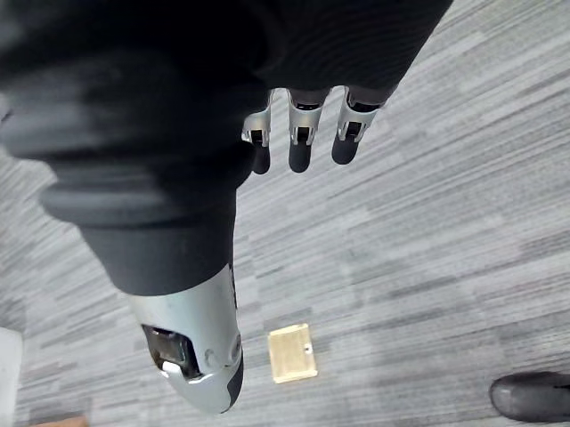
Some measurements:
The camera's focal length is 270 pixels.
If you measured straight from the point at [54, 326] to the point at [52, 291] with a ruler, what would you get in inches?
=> 7.3 inches
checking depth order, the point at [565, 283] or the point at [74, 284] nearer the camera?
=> The point at [565, 283]
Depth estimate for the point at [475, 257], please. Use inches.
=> 20.0 inches
